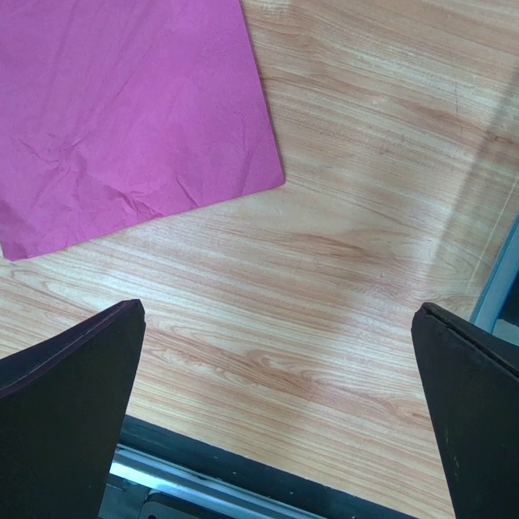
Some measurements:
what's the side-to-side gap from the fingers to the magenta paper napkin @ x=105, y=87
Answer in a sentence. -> The TCP must translate sideways to align with the magenta paper napkin @ x=105, y=87, by 10.9 cm left.
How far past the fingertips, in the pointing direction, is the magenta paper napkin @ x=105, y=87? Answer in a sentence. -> In the pointing direction, the distance still to close between the jaws and the magenta paper napkin @ x=105, y=87 is 18.8 cm.
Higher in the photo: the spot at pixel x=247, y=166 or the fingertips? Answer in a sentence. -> The spot at pixel x=247, y=166 is higher in the photo.
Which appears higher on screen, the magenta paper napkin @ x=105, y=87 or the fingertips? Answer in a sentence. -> In the photo, the magenta paper napkin @ x=105, y=87 appears higher than the fingertips.
